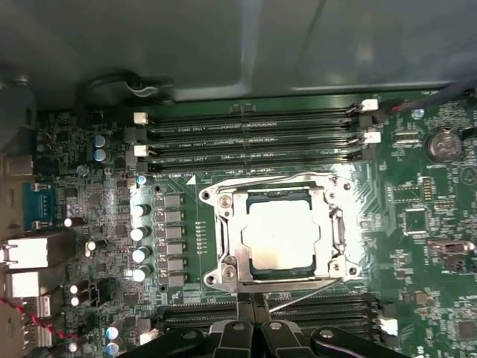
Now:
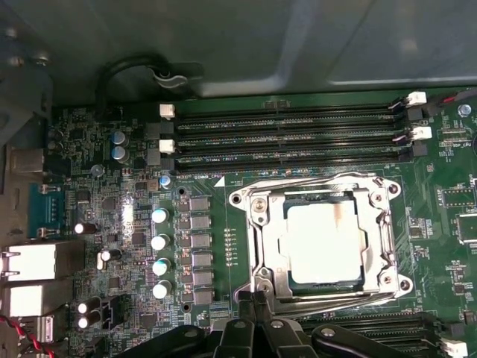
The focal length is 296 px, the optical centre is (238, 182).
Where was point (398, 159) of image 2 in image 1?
[352, 160]
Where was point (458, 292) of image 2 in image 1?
[399, 277]
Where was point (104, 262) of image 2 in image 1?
[91, 251]
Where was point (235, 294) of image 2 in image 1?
[204, 277]
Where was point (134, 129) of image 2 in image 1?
[114, 132]
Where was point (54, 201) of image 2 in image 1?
[45, 197]
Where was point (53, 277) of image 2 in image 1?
[46, 265]
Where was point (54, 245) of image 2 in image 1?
[45, 239]
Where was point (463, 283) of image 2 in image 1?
[404, 269]
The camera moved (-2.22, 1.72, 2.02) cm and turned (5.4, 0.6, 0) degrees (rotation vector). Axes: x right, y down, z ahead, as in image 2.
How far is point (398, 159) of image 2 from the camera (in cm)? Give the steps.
Match in image 1: (352, 160)
Lens distortion: small
Corrected for the turn = (352, 160) rotated by (-5.4, -0.6, 0) degrees = (348, 188)
Parallax in x = 348 - 398 = -50 px
Pixels from centre = 348 - 238 = 110 px
Depth = (focal length × move right - pixels from centre × move ahead) / parallax = (296 × (-2.22) - 110 × 2.02) / (-50) = (-657.12 - 222.2) / (-50) = -879.32 / (-50) = 17.6 cm
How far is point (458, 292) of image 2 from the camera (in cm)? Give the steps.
Match in image 1: (399, 277)
Lens distortion: small
Corrected for the turn = (399, 277) rotated by (-5.4, -0.6, 0) degrees = (401, 308)
Parallax in x = 401 - 458 = -57 px
Pixels from centre = 401 - 238 = 163 px
Depth = (focal length × move right - pixels from centre × move ahead) / parallax = (296 × (-2.22) - 163 × 2.02) / (-57) = (-657.12 - 329.26) / (-57) = -986.38 / (-57) = 17.3 cm
